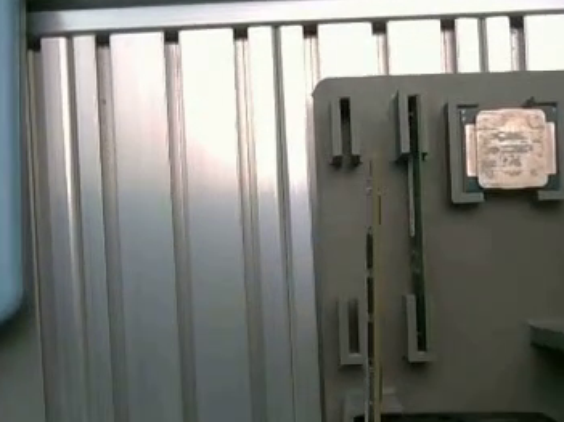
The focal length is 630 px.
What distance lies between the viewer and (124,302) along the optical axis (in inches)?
14.45

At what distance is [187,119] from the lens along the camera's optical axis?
0.378 m

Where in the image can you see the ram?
[370, 308]

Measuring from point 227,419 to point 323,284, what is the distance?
0.095m

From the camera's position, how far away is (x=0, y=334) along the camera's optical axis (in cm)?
37.1

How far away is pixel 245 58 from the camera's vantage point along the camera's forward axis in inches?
15.03

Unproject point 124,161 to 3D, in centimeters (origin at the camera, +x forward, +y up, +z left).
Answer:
(37.7, 2.8, 9.0)

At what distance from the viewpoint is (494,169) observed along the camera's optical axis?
1.113 ft

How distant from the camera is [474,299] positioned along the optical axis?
0.345m

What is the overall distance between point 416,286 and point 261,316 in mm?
90

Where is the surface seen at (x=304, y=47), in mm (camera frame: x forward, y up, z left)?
(381, 94, -14)

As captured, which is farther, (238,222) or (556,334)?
(238,222)

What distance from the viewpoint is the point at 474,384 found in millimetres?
340

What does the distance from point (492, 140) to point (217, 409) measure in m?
0.215

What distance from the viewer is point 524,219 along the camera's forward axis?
0.348 meters

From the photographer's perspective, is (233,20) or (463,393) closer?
(463,393)

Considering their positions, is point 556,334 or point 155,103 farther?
point 155,103

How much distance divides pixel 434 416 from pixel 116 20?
284 millimetres
